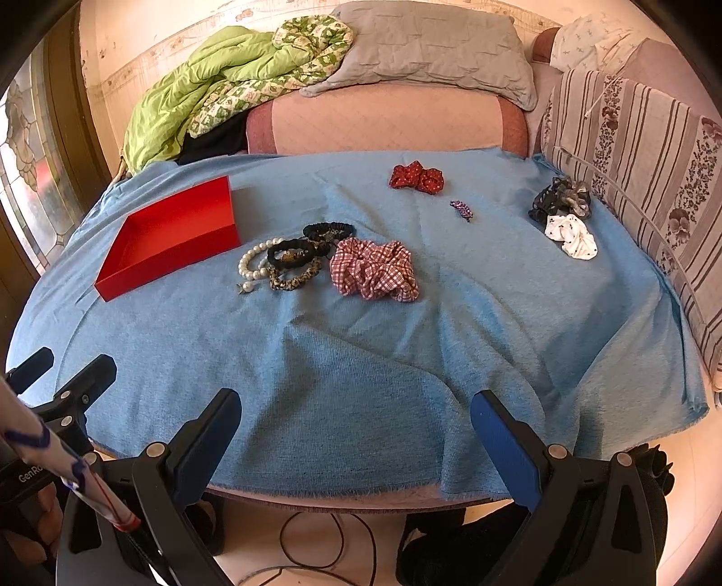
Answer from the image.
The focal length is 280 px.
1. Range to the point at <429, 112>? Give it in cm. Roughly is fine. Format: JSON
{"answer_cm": 57}
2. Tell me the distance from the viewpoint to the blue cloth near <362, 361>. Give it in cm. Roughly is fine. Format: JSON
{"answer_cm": 21}
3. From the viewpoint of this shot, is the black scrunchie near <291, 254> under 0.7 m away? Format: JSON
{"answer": true}
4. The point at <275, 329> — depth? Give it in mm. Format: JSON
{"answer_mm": 238}
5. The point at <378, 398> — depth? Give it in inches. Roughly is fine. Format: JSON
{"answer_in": 8}
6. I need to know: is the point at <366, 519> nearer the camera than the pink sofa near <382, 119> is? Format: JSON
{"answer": true}
